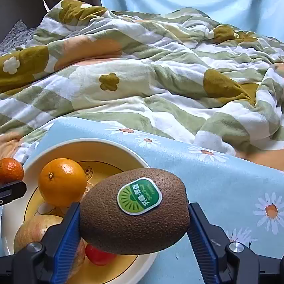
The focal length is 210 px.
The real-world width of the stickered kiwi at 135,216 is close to 0.06m.
